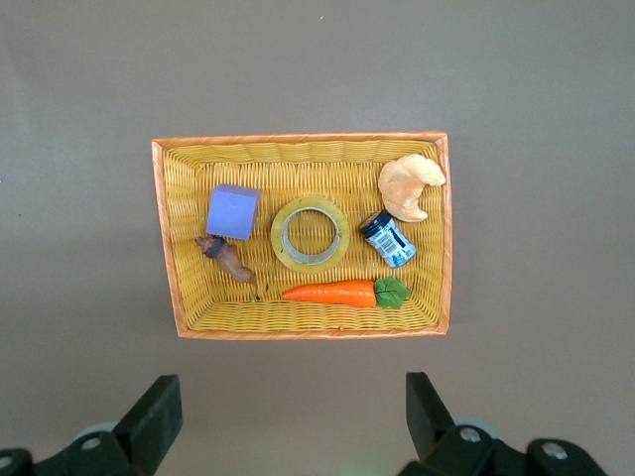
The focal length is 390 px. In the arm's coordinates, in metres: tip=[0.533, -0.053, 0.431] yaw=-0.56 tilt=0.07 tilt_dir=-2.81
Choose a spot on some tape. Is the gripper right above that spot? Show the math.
Tape: pixel (310, 234)
Where the gripper would land: (322, 230)
Offset right in the picture ≈ -0.019 m
Offset up in the picture ≈ -0.006 m
Picture right, in the arm's axes = (cos(yaw), sin(yaw)) = (cos(-0.56), sin(-0.56)) = (0.847, -0.531)
Picture up, in the arm's axes = (-sin(yaw), cos(yaw)) = (0.531, 0.847)
Move = offset right × picture right + offset up × picture up = -0.019 × (0.847, -0.531) + (-0.006) × (0.531, 0.847) = (-0.019, 0.005) m
New position = tip + move = (0.533, -0.053) + (-0.019, 0.005) = (0.514, -0.048) m
Length of the move = √((-0.019)² + 0.005²) = 0.01965 m
Lined up (within 0.02 m)? 0.01965 < 0.02, so yes
